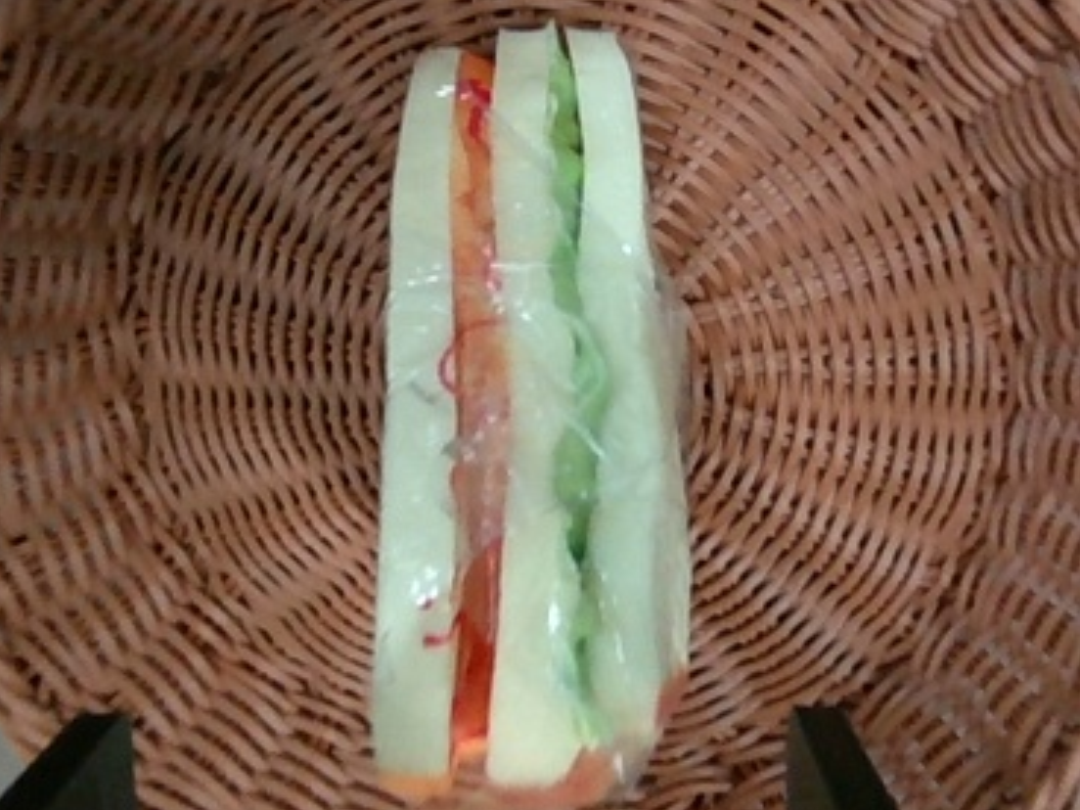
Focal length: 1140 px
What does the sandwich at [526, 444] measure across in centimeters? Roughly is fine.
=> Around 5 centimeters
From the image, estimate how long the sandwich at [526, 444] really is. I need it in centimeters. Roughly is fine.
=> Around 15 centimeters
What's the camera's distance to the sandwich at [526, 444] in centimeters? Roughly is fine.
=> Around 19 centimeters
